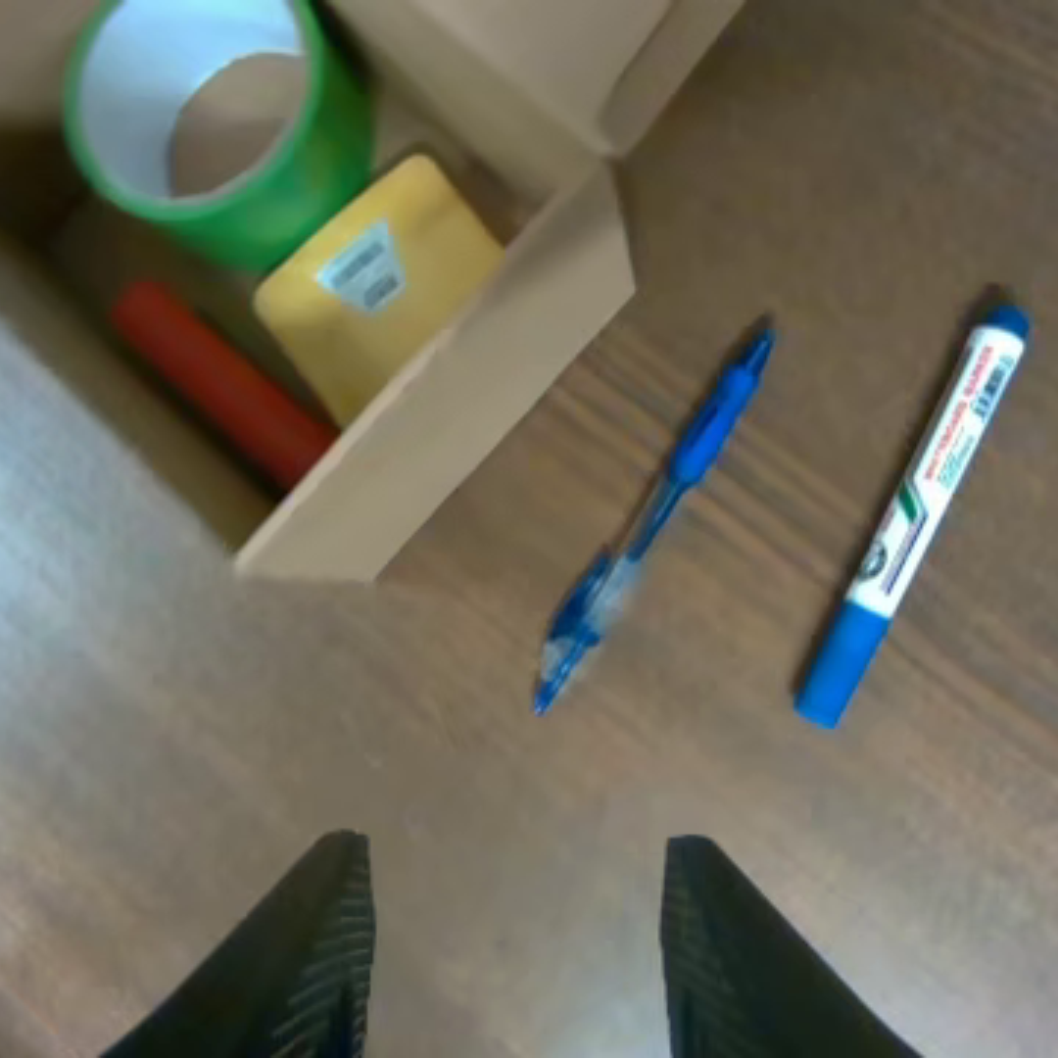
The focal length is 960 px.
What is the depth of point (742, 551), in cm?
31.0
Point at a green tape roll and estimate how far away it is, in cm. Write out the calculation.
Position in the image: (160, 45)
Endpoints: (69, 136), (371, 136)
Size in the image = 371 - 69 = 302 px
Physical size: about 9.6 cm
Depth = focal length * physical size / size in the image = 960 * 9.6 / 302 = 30.5 cm
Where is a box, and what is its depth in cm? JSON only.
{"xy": [524, 83], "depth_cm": 22.9}
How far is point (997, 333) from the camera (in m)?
0.286
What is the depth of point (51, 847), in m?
0.348
